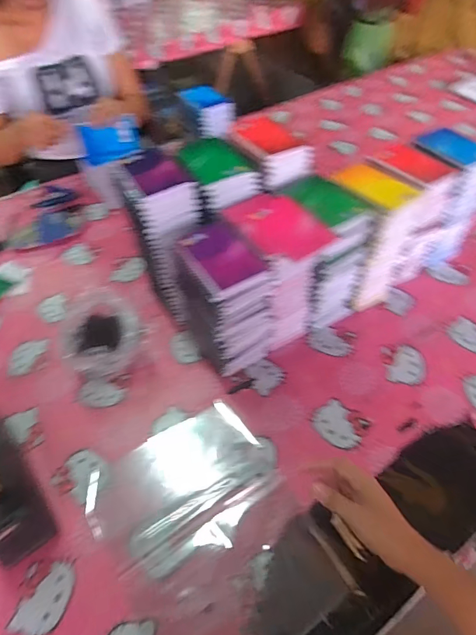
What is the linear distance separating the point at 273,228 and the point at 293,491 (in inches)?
15.13

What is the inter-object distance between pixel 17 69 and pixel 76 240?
0.475 m

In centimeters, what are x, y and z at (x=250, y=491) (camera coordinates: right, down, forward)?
(1.8, 25.5, 59.5)

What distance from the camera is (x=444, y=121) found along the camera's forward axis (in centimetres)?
135.8

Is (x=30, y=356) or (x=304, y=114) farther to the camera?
(x=304, y=114)

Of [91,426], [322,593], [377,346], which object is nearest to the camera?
[322,593]

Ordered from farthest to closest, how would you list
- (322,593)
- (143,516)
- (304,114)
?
(304,114), (143,516), (322,593)

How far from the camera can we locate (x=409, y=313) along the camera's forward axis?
0.820m

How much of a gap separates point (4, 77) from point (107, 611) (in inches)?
46.83

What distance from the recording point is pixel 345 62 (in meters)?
2.154

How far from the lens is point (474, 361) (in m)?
0.736

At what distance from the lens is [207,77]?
8.152 ft

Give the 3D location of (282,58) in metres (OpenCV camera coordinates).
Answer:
(0.257, -1.492, 2.341)

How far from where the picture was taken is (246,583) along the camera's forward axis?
523 millimetres

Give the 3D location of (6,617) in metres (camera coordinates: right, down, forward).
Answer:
(-0.291, 0.377, 0.511)

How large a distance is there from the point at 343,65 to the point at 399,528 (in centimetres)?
240.5

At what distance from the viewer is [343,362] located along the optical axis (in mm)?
743

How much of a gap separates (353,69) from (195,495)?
2.337 metres

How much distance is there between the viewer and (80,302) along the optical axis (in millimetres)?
685

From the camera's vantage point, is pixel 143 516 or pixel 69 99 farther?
pixel 69 99

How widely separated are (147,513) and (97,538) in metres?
0.072

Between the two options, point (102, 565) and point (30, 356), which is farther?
point (30, 356)

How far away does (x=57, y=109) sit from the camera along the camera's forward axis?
1.103 metres
